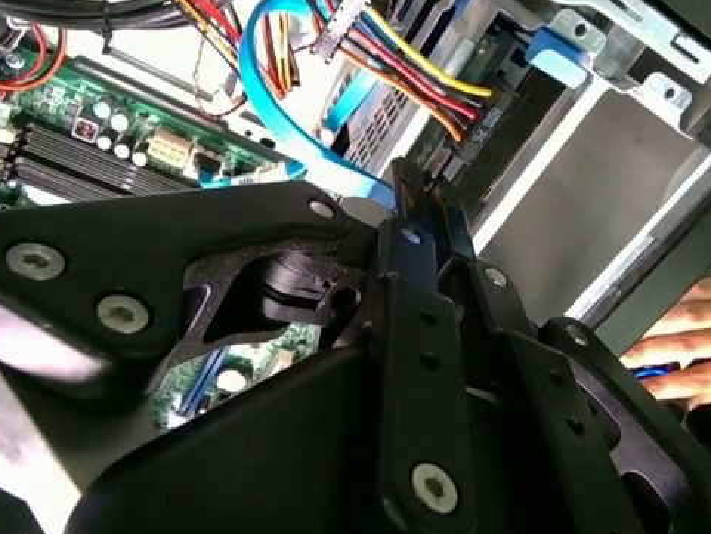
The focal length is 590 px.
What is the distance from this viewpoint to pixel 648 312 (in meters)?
0.19

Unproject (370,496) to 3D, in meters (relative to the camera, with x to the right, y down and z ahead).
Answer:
(0.002, 0.025, 0.065)

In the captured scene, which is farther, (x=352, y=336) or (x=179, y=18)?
(x=179, y=18)

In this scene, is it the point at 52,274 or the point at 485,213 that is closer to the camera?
the point at 52,274

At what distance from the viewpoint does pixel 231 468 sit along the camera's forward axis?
6.6cm

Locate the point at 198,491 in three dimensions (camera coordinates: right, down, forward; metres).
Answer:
(-0.016, 0.023, 0.062)

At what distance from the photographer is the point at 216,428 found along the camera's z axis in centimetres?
7.0

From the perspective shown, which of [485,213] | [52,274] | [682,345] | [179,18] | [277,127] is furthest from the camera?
[682,345]

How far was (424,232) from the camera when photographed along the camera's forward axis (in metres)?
0.12

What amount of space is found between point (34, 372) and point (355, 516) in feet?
0.13

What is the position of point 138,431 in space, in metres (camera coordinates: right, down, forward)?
(-0.026, 0.020, 0.072)

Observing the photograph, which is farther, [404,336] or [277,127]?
[277,127]

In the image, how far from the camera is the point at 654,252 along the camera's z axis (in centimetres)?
18.4

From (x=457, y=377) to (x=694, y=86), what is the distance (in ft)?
0.44

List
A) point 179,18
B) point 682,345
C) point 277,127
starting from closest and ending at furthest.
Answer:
point 277,127, point 179,18, point 682,345

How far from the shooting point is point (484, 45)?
6.49 inches

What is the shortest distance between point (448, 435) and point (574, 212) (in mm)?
202

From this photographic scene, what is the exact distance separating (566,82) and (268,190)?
95mm

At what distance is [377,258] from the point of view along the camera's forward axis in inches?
4.35

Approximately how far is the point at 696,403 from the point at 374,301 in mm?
404

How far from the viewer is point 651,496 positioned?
0.324 feet

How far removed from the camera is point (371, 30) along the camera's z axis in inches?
5.82

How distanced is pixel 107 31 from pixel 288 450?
0.23 metres
